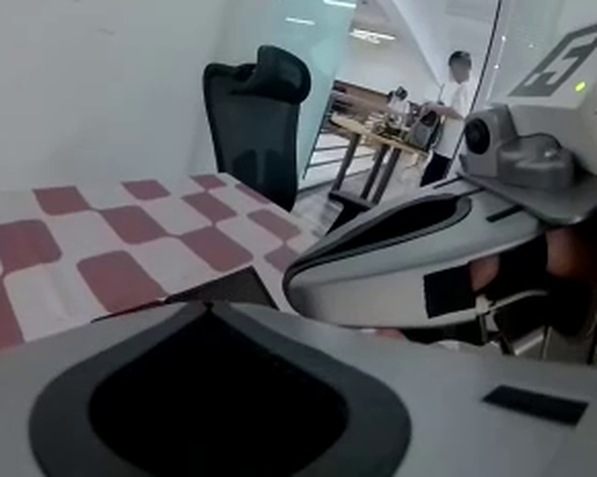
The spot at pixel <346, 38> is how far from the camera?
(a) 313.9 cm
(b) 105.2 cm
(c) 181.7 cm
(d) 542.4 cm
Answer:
(c) 181.7 cm
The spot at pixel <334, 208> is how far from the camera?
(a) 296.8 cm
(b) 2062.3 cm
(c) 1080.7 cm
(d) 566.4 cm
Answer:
(a) 296.8 cm
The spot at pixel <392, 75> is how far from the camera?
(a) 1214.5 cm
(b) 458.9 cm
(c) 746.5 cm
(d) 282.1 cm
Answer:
(d) 282.1 cm
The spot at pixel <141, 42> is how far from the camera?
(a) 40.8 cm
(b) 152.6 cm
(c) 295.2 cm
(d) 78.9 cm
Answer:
(d) 78.9 cm
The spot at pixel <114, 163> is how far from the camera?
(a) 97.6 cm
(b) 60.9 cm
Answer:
(a) 97.6 cm
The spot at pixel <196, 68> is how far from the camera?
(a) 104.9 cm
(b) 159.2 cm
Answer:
(a) 104.9 cm
